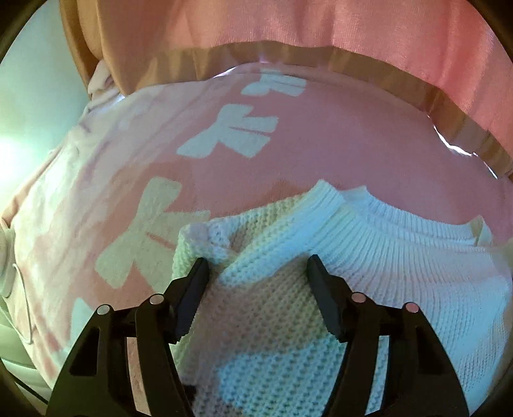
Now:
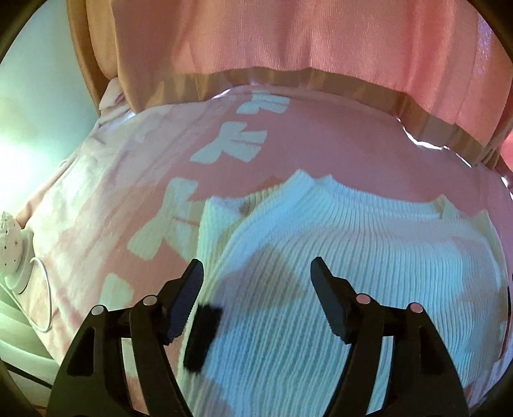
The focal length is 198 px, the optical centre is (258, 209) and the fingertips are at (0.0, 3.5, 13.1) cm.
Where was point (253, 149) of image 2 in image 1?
[258, 140]
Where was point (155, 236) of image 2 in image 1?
[125, 258]
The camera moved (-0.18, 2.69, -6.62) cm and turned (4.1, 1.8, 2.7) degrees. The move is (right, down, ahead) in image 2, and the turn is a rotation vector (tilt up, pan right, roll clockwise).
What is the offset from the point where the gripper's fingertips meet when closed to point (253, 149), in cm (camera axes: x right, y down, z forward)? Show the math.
In image 1: (258, 140)
Lens distortion: small
Without the rotation = (258, 140) rotated by (-4.1, -1.8, -2.7) degrees = (249, 156)
Parallax in y = 156 - 149 = 7 px, too small to triangulate
Estimated depth: about 27.6 cm
Right of the camera: about -0.7 cm
Down from the camera: about -8.6 cm
Offset = (right, down, depth) - fingertips = (-0.7, -8.6, 27.6) - (0.0, 3.5, 13.1) = (-0.7, -12.1, 14.5) cm
Would closing now pinch that exact spot? no
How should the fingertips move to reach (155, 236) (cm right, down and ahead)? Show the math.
In image 1: (125, 258)
Lens distortion: too large to triangulate
Estimated depth: about 19.7 cm
Right of the camera: about -11.4 cm
Down from the camera: about 3.0 cm
Offset = (right, down, depth) - fingertips = (-11.4, 3.0, 19.7) - (0.0, 3.5, 13.1) = (-11.4, -0.5, 6.6) cm
Would closing now pinch that exact spot? no
